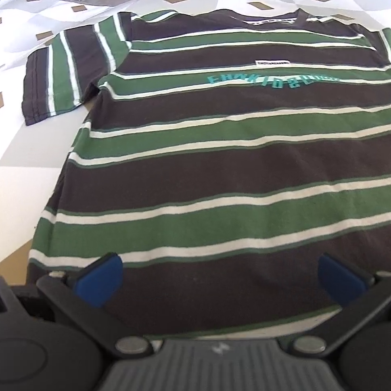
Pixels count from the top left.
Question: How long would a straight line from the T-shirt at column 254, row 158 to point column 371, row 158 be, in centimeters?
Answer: 9.6

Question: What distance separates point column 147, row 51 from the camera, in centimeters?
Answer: 32.2

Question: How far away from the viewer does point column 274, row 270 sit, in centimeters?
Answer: 16.3

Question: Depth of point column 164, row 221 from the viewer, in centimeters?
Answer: 18.7

